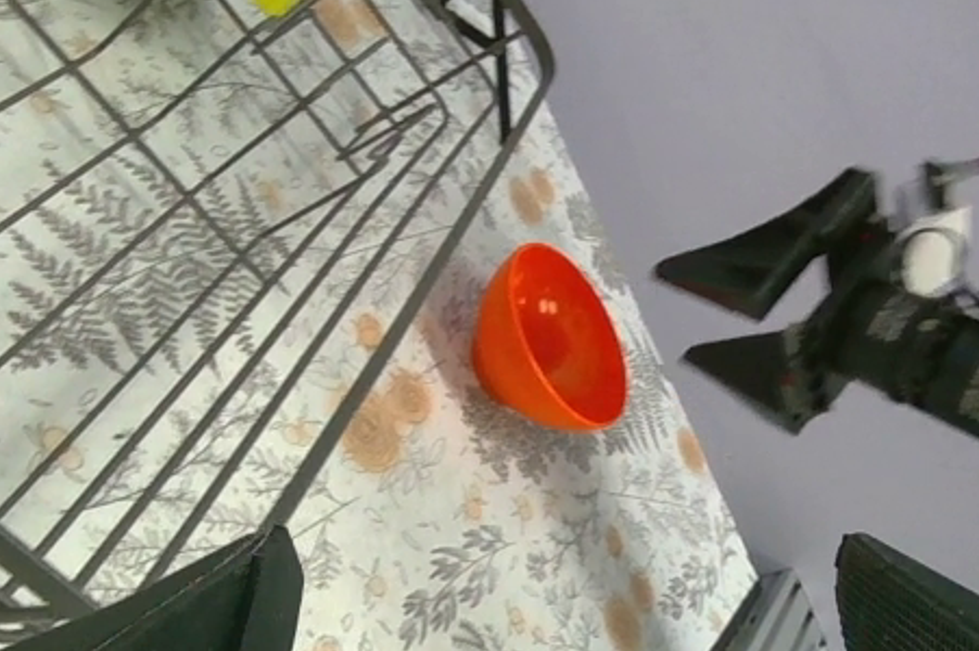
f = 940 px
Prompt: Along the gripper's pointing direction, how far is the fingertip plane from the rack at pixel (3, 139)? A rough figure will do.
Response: 22 cm in the pointing direction.

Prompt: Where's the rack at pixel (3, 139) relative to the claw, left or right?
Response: I'd say left.

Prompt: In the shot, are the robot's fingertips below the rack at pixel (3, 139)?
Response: Yes.

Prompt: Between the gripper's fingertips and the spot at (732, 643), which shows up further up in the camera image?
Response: The gripper's fingertips are further up in the camera image.

